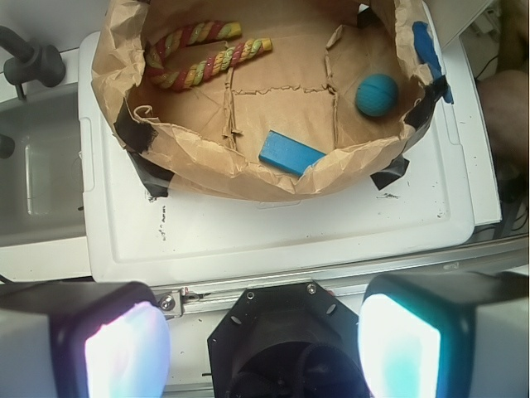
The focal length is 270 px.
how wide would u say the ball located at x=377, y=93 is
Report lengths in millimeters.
37 millimeters
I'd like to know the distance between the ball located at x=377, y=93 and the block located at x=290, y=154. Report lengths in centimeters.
10.0 centimeters
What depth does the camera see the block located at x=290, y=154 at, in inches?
10.6 inches
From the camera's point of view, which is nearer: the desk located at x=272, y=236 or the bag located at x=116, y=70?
The bag
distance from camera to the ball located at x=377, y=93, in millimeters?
252 millimeters
